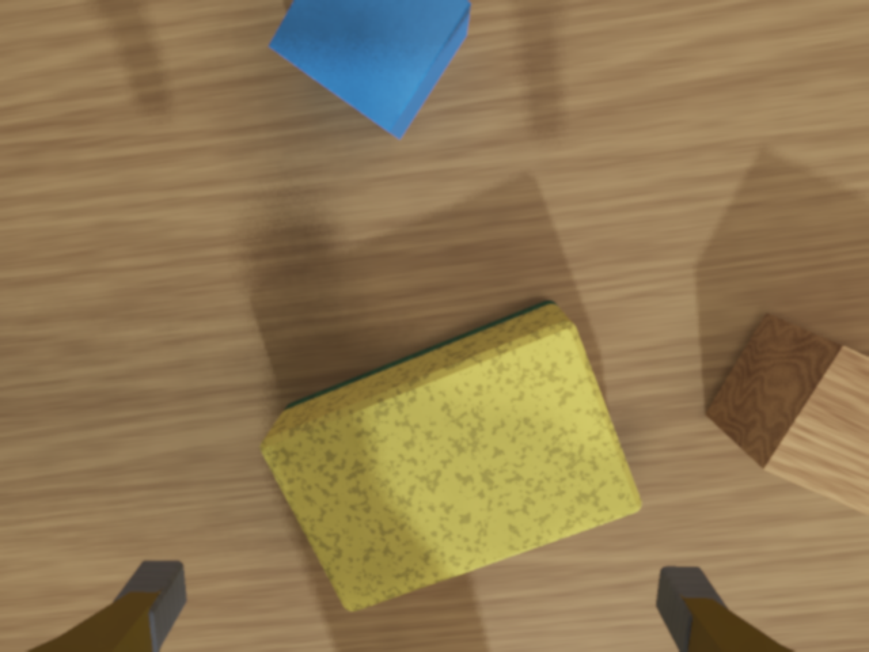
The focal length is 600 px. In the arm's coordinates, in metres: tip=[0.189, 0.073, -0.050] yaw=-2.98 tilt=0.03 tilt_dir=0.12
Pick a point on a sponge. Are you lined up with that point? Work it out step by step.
Sponge: at (452, 458)
Where the gripper would land: (429, 476)
Offset right in the image ~ 0.007 m
Offset up in the image ~ 0.007 m
Image right, in the arm's axes = (cos(yaw), sin(yaw)) = (cos(-2.98), sin(-2.98)) = (-0.987, -0.161)
Image up, in the arm's axes = (-sin(yaw), cos(yaw)) = (0.161, -0.987)
Move = offset right * image right + offset up * image up = 0.007 * (-0.987, -0.161) + 0.007 * (0.161, -0.987) = (-0.006, -0.008) m
Target = tip + move = (0.189, 0.073) + (-0.006, -0.008) = (0.183, 0.065) m
Length of the move = sqrt((-0.006)**2 + (-0.008)**2) = 0.010 m
Lined up (within 0.02 m)? 0.010 < 0.02, so yes
